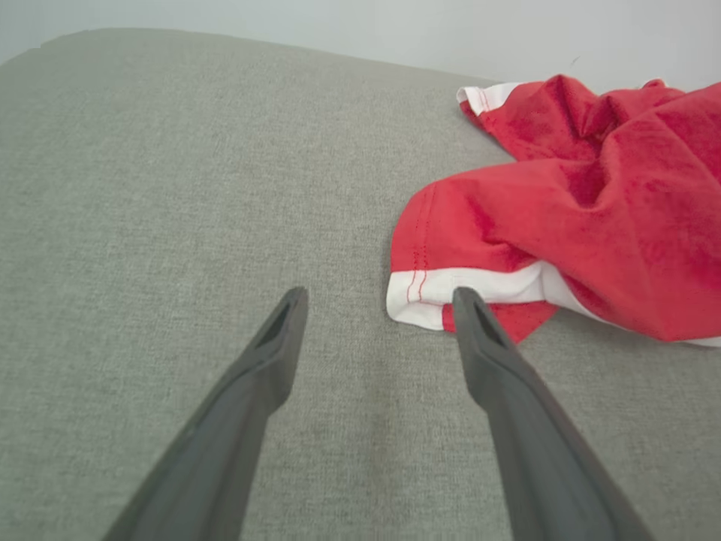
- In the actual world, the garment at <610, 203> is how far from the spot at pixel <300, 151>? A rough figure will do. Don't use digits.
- Seventeen centimetres
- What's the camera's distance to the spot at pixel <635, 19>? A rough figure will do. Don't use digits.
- Forty-six centimetres
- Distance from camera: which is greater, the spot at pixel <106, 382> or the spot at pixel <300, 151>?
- The spot at pixel <300, 151>
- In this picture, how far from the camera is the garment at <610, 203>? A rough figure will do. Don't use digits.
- Fifteen centimetres
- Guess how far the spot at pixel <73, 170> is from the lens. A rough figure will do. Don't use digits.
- Nineteen centimetres
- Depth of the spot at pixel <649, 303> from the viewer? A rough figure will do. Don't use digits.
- Fifteen centimetres
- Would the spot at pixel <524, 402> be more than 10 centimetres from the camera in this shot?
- No
